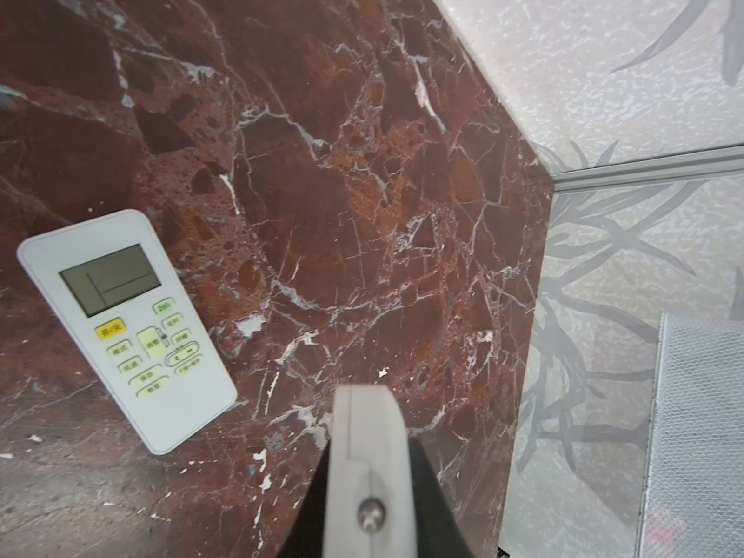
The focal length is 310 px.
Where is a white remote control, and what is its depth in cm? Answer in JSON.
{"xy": [99, 268], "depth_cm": 16.5}
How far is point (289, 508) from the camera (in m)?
0.272
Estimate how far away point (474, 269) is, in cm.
46.0
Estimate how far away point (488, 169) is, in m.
0.467
